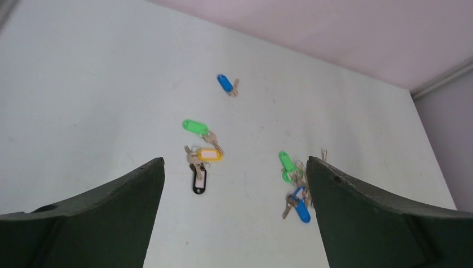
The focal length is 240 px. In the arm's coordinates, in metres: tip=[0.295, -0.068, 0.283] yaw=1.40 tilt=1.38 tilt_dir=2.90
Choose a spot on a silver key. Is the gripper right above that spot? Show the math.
Silver key: at (211, 137)
Spot straight below the gripper: (170, 225)
Gap right in the picture: about 0.055 m
Gap up in the picture: about 0.165 m
Picture right, in the arm's axes = (cos(yaw), sin(yaw)) = (cos(1.40), sin(1.40)) = (0.170, 0.985)
Picture up, in the arm's axes = (-sin(yaw), cos(yaw)) = (-0.985, 0.170)
Move = gap right * picture right + gap up * picture up = 0.055 * (0.170, 0.985) + 0.165 * (-0.985, 0.170) = (-0.153, 0.082) m
New position = tip + move = (0.295, -0.068) + (-0.153, 0.082) = (0.142, 0.014) m
Length of the move = sqrt((-0.153)^2 + 0.082^2) = 0.174 m
Lined up (within 0.02 m)? 0.174 >= 0.02, so no
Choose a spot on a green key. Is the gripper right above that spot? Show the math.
Green key: at (192, 125)
Spot straight below the gripper: (170, 225)
Gap right in the picture: about 0.018 m
Gap up in the picture: about 0.180 m
Picture right, in the arm's axes = (cos(yaw), sin(yaw)) = (cos(1.40), sin(1.40)) = (0.170, 0.985)
Picture up, in the arm's axes = (-sin(yaw), cos(yaw)) = (-0.985, 0.170)
Move = gap right * picture right + gap up * picture up = 0.018 * (0.170, 0.985) + 0.180 * (-0.985, 0.170) = (-0.174, 0.048) m
New position = tip + move = (0.295, -0.068) + (-0.174, 0.048) = (0.121, -0.020) m
Length of the move = sqrt((-0.174)^2 + 0.048^2) = 0.180 m
Lined up (within 0.02 m)? 0.180 >= 0.02, so no
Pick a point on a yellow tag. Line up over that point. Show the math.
Yellow tag: at (209, 154)
Spot straight below the gripper: (170, 225)
Gap right in the picture: about 0.053 m
Gap up in the picture: about 0.126 m
Picture right, in the arm's axes = (cos(yaw), sin(yaw)) = (cos(1.40), sin(1.40)) = (0.170, 0.985)
Picture up, in the arm's axes = (-sin(yaw), cos(yaw)) = (-0.985, 0.170)
Move = gap right * picture right + gap up * picture up = 0.053 * (0.170, 0.985) + 0.126 * (-0.985, 0.170) = (-0.115, 0.074) m
New position = tip + move = (0.295, -0.068) + (-0.115, 0.074) = (0.180, 0.006) m
Length of the move = sqrt((-0.115)^2 + 0.074^2) = 0.137 m
Lined up before moving (within 0.02 m)? 0.137 >= 0.02, so no
